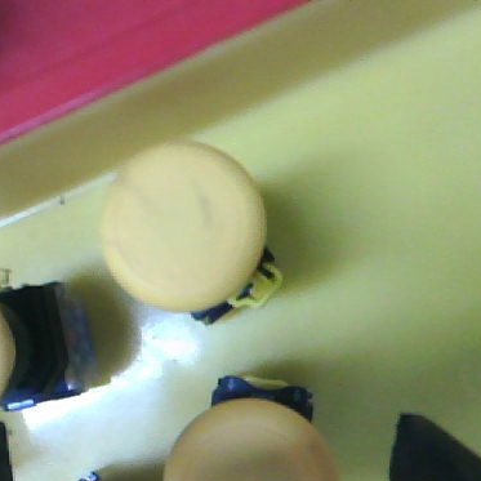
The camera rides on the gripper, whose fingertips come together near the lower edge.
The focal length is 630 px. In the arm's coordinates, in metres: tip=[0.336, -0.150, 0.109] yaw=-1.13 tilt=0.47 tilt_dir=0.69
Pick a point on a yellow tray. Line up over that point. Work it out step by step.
Yellow tray: at (427, 142)
Spot straight below the gripper: (230, 450)
Gap right in the image ≈ 0.061 m
Gap up in the image ≈ 0.090 m
Image right, in the arm's axes = (cos(yaw), sin(yaw)) = (cos(-1.13), sin(-1.13)) = (0.427, -0.904)
Image up, in the arm's axes = (-sin(yaw), cos(yaw)) = (0.904, 0.427)
Move = gap right × image right + gap up × image up = 0.061 × (0.427, -0.904) + 0.090 × (0.904, 0.427) = (0.107, -0.017) m
Target = tip + move = (0.336, -0.150) + (0.107, -0.017) = (0.443, -0.167) m
Length of the move = √(0.107² + (-0.017)²) = 0.108 m
Lined up to begin with (within 0.02 m)? 0.108 ≥ 0.02, so no
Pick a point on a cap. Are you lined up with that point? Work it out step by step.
Cap: at (183, 212)
Spot straight below the gripper: (230, 450)
Gap right in the image ≈ -0.009 m
Gap up in the image ≈ 0.054 m
Image right, in the arm's axes = (cos(yaw), sin(yaw)) = (cos(-1.13), sin(-1.13)) = (0.427, -0.904)
Image up, in the arm's axes = (-sin(yaw), cos(yaw)) = (0.904, 0.427)
Move = gap right × image right + gap up × image up = -0.009 × (0.427, -0.904) + 0.054 × (0.904, 0.427) = (0.045, 0.031) m
Target = tip + move = (0.336, -0.150) + (0.045, 0.031) = (0.381, -0.119) m
Length of the move = √(0.045² + 0.031²) = 0.055 m
Lined up (within 0.02 m)? 0.055 ≥ 0.02, so no
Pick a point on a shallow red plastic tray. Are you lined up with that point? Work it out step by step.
Shallow red plastic tray: at (40, 58)
Spot straight below the gripper: (230, 450)
Gap right in the image ≈ -0.070 m
Gap up in the image ≈ 0.128 m
Image right, in the arm's axes = (cos(yaw), sin(yaw)) = (cos(-1.13), sin(-1.13)) = (0.427, -0.904)
Image up, in the arm's axes = (-sin(yaw), cos(yaw)) = (0.904, 0.427)
Move = gap right × image right + gap up × image up = -0.070 × (0.427, -0.904) + 0.128 × (0.904, 0.427) = (0.086, 0.118) m
Target = tip + move = (0.336, -0.150) + (0.086, 0.118) = (0.422, -0.032) m
Length of the move = √(0.086² + 0.118²) = 0.146 m
Lined up (within 0.02 m)? 0.146 ≥ 0.02, so no
